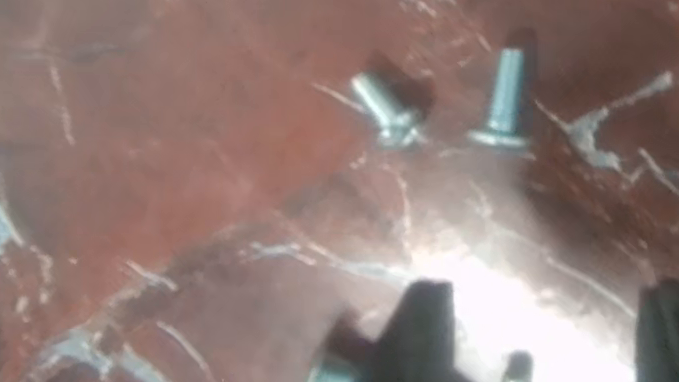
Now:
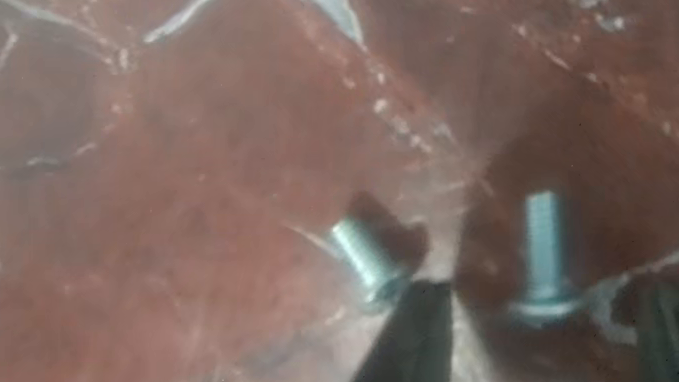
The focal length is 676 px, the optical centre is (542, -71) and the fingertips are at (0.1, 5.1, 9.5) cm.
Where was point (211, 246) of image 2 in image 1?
[251, 108]
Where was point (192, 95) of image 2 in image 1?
out of view
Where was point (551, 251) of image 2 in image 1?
[515, 87]
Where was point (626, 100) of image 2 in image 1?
out of view
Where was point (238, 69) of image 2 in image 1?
out of view
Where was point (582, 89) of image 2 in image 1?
out of view
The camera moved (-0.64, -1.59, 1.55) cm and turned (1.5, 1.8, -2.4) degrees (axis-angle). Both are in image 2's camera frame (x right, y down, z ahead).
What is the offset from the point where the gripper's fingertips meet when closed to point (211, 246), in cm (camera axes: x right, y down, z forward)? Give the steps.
Match in image 1: (251, 108)
Lens distortion: small
Without the rotation = (251, 108) rotated by (-1.5, -1.8, 2.4) degrees = (215, 117)
Disparity in y = 117 − 246 = -129 px
Pixels from centre = 117 − (-71) = 188 px
Depth = (focal length × move down − pixels from centre × move ahead) / disparity = (676 × (-1.59) − 188 × 1.55) / (-129) = (-1074.84 − 291.4) / (-129) = -1366.24 / (-129) = 10.6 cm
Right of the camera ≈ -5.1 cm
Down from the camera ≈ 4.6 cm
Offset = (right, down, depth) − fingertips = (-5.1, 4.6, 10.6) − (0.1, 5.1, 9.5) = (-5.2, -0.5, 1.1) cm
Would the fingertips close on that exact spot? no
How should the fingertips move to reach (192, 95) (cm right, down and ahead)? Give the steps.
Match in image 1: out of view, so can't triangulate
Depth ≈ 11.4 cm
Right of the camera ≈ -5.9 cm
Down from the camera ≈ 2.6 cm
Offset = (right, down, depth) − fingertips = (-5.9, 2.6, 11.4) − (0.1, 5.1, 9.5) = (-6.0, -2.5, 1.9) cm
Would the fingertips close on that exact spot? no
